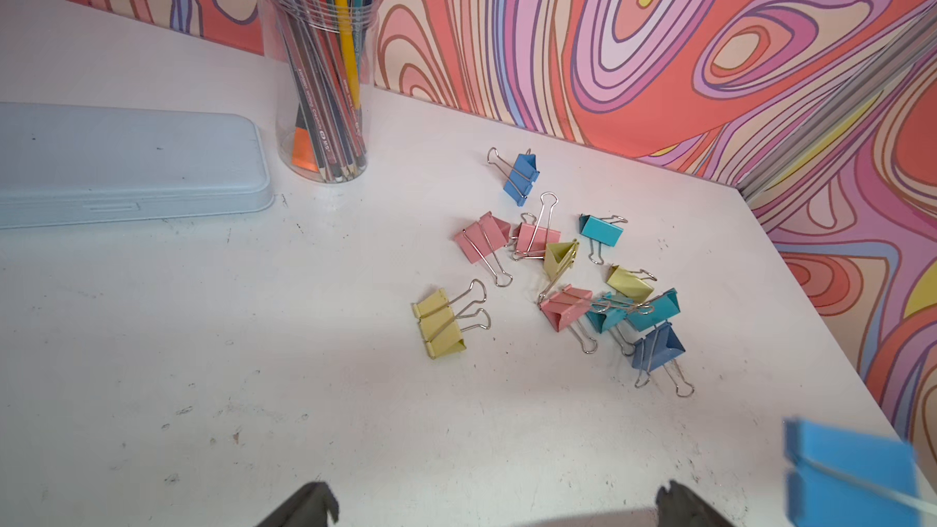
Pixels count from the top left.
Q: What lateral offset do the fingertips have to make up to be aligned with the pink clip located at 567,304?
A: 0.081 metres to the right, more or less.
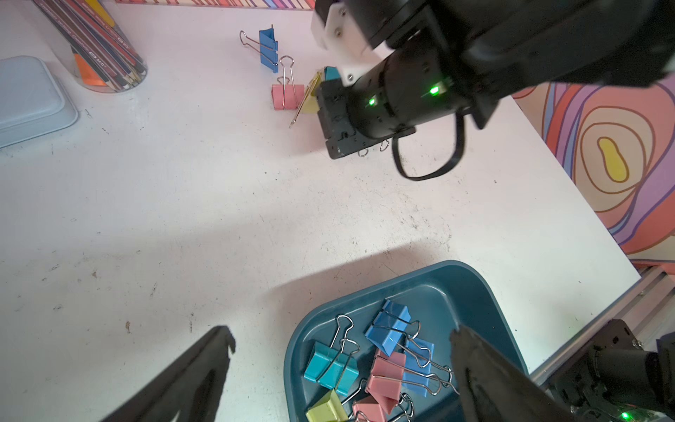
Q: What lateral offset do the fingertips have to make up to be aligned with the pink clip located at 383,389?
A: 0.047 metres to the right, more or less.
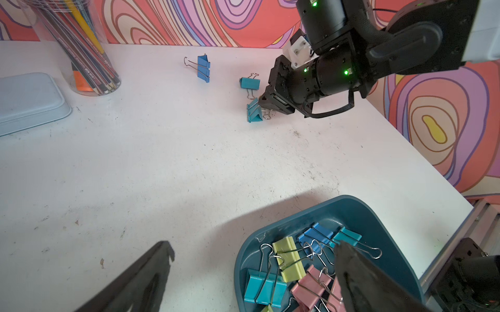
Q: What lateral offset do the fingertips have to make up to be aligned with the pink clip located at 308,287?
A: 0.080 metres to the right, more or less.
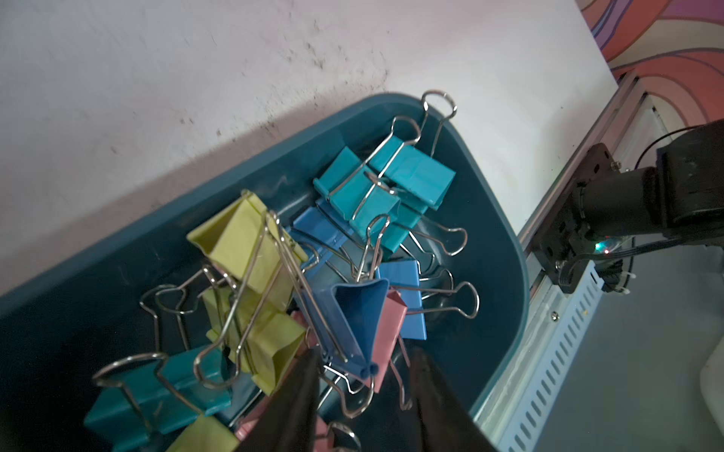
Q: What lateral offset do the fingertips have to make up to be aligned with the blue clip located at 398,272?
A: 0.025 metres to the right, more or less.
